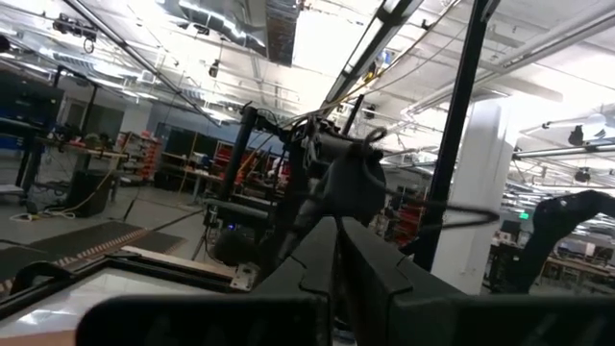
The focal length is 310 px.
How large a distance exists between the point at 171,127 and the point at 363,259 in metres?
5.821

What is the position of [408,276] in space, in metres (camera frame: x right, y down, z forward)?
(0.021, 0.021, 0.065)

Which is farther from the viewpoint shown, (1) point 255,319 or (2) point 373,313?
(2) point 373,313

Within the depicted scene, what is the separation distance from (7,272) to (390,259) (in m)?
3.025

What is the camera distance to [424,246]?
0.785 m

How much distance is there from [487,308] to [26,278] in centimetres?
80.4

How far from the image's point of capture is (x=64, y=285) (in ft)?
2.003

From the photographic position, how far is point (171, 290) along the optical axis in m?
0.737

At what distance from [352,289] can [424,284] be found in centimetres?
2.8

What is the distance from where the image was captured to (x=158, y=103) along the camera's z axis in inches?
207.50

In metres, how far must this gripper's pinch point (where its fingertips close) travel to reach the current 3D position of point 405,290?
0.051

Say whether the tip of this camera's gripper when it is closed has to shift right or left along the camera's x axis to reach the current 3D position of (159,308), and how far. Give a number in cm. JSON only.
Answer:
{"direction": "left", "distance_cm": 2.7}

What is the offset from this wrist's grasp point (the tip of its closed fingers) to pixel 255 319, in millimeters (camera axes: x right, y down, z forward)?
(-16, -3, -74)

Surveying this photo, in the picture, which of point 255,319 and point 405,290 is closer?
point 255,319

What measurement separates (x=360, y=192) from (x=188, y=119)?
5.509m

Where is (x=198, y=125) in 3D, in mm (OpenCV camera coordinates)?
(-1934, -877, 5350)

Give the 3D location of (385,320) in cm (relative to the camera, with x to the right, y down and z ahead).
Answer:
(1.5, 2.8, 6.1)

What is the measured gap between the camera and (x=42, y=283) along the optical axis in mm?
589

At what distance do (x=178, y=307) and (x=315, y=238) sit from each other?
5.4cm

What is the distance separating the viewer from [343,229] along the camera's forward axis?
9.5cm

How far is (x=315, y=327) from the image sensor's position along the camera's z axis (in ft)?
0.117

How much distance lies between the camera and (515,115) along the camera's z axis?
3.527m

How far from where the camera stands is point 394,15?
2.013 metres
